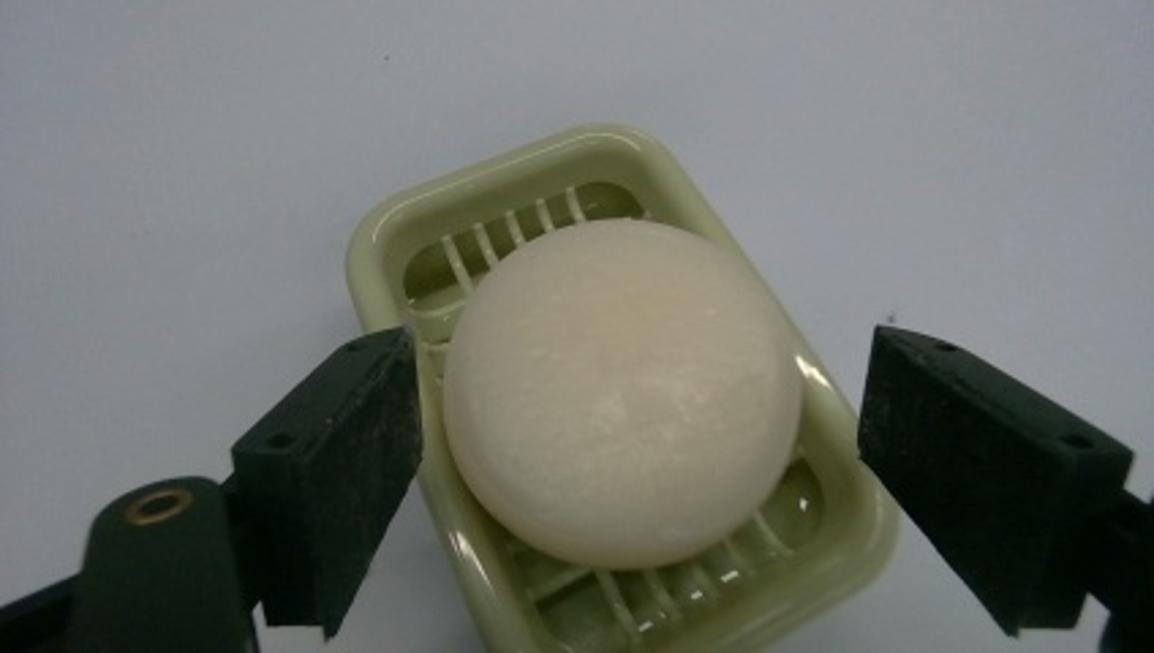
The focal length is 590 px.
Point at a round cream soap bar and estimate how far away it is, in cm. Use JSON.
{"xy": [621, 390], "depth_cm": 10.1}
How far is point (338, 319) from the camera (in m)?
0.163
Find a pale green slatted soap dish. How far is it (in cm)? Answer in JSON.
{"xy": [409, 232], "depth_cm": 14.3}
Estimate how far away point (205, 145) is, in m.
0.189
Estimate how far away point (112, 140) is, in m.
0.190
